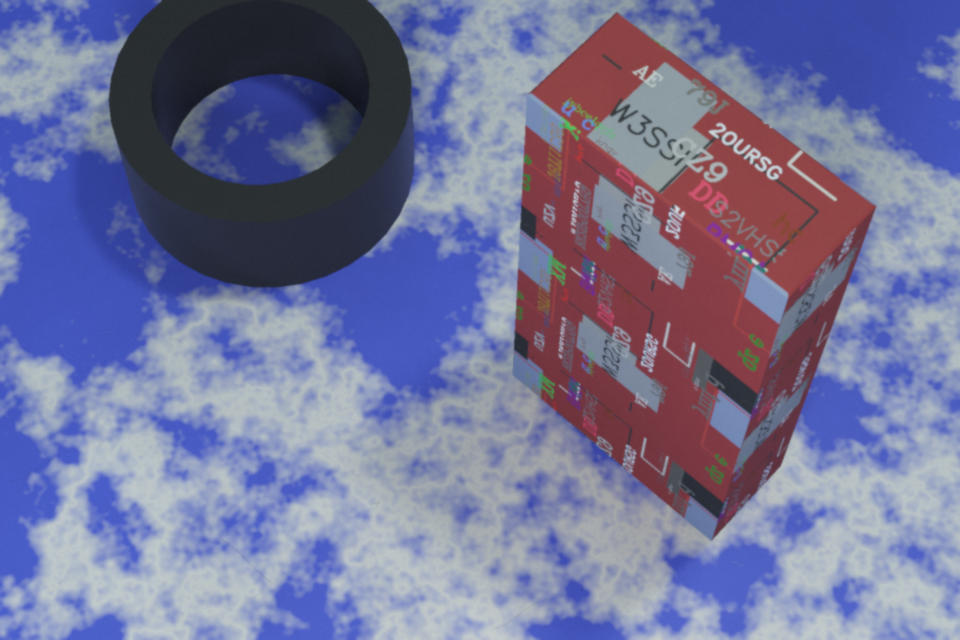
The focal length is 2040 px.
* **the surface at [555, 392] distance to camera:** 697 mm
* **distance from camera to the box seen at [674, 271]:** 564 mm
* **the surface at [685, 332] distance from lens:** 587 mm
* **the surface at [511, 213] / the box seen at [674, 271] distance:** 188 mm
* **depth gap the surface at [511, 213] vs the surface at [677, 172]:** 203 mm
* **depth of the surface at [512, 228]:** 743 mm
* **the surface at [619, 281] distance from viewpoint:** 595 mm
